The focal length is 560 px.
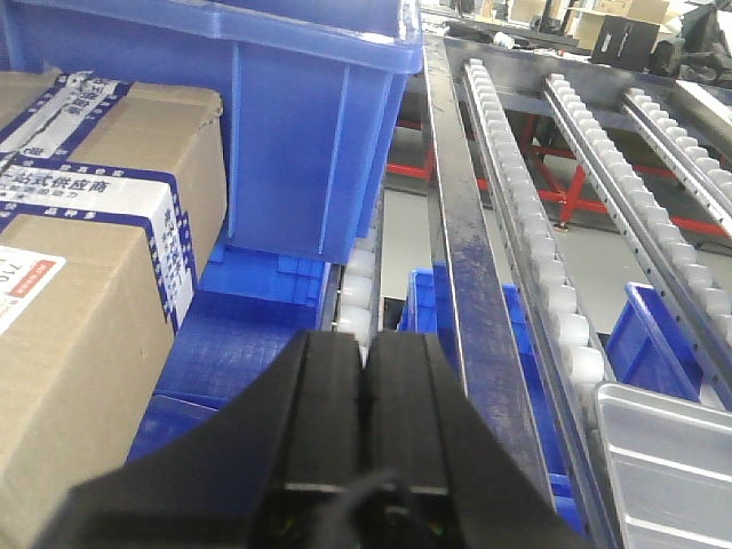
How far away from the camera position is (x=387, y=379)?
0.324 ft

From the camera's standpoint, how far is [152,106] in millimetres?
331

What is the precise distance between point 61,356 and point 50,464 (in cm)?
3.9

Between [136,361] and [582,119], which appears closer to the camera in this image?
[136,361]

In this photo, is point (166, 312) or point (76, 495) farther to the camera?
point (166, 312)

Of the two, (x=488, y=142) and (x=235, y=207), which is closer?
(x=235, y=207)

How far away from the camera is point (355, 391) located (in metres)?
0.097

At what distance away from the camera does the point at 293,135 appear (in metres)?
0.365

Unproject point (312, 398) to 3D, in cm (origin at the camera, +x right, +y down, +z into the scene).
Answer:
(-0.7, 2.5, 9.4)

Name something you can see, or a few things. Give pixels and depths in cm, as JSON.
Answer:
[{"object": "silver tray", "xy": [675, 458], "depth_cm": 35.1}]

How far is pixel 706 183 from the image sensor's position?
0.769m

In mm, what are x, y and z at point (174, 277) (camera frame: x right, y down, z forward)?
(-96, 16, 307)

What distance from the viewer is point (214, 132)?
34.5cm

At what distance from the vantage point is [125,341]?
0.252 metres

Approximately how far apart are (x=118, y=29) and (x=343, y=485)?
12.93 inches

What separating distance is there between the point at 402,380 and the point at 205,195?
269 mm

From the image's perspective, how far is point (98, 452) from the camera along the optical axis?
24.0 cm

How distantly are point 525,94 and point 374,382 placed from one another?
3.217 ft
